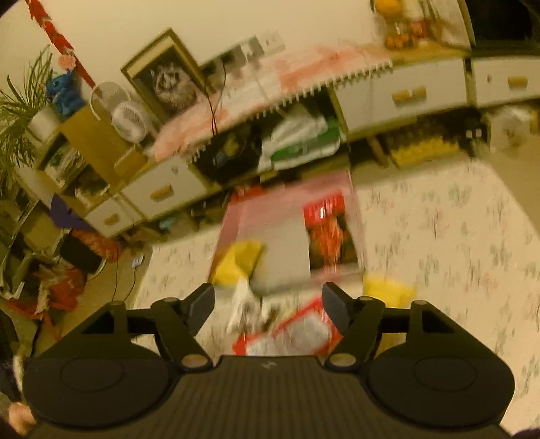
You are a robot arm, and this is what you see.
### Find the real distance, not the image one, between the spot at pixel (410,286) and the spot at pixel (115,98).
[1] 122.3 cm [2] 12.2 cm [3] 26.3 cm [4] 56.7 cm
1

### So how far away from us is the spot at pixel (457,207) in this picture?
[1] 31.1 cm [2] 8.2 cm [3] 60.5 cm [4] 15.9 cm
1

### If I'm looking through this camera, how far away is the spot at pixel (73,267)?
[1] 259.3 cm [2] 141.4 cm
2

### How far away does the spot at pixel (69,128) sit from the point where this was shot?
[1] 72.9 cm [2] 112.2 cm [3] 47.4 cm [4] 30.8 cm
1

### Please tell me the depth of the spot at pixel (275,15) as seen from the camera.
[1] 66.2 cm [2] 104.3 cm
1

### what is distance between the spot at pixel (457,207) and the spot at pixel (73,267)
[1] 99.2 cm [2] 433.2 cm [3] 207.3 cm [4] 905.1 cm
3

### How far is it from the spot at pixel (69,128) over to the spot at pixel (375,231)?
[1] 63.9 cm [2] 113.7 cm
2

